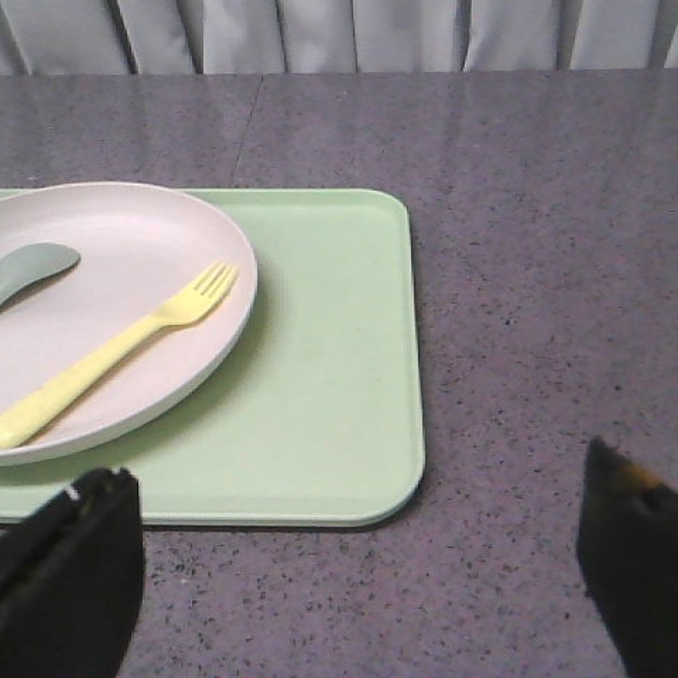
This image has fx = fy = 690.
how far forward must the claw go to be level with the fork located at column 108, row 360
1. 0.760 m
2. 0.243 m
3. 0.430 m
2
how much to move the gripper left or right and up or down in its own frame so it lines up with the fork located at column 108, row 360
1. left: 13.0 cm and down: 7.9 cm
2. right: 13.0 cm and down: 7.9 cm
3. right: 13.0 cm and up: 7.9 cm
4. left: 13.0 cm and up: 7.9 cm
1
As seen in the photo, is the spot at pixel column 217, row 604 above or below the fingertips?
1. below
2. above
1
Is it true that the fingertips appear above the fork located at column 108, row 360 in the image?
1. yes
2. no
2
